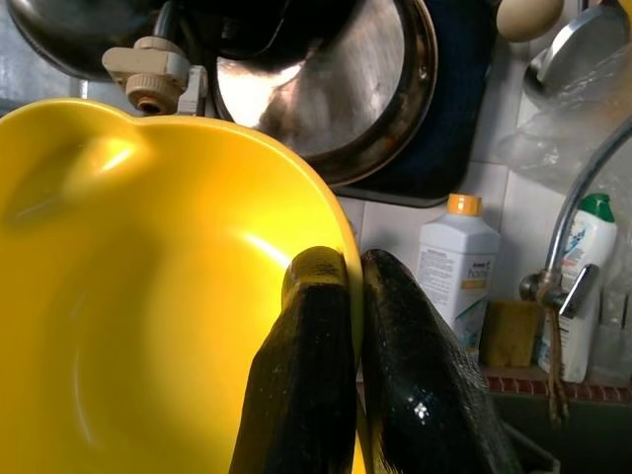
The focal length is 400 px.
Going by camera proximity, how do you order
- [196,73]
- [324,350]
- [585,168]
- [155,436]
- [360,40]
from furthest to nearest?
[585,168] > [360,40] > [196,73] > [155,436] > [324,350]

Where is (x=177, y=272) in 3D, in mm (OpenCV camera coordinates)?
(-52, 13, 144)

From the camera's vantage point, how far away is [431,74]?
1.481 ft

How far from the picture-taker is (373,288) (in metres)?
0.079

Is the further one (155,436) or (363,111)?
(363,111)

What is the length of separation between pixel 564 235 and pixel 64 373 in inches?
22.11

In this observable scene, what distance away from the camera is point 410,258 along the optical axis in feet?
1.814

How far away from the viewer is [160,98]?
0.321 meters

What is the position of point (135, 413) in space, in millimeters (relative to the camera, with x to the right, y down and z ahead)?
(-64, 61, 136)

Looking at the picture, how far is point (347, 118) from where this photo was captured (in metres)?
0.440

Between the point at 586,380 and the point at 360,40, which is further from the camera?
the point at 586,380

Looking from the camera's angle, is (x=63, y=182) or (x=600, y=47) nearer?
(x=63, y=182)

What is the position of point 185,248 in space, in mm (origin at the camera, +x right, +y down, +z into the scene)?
(-49, 5, 144)

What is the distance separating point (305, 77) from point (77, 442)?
0.399m

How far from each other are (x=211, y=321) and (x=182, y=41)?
359 millimetres

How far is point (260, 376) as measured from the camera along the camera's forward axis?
0.064 m

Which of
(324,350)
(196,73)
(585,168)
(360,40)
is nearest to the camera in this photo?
(324,350)

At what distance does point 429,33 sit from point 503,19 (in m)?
0.091

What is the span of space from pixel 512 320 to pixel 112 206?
0.535 m

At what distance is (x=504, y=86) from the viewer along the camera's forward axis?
0.528 m

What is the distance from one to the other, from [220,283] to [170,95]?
0.784 feet

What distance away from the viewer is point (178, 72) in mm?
317

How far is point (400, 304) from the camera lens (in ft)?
0.232
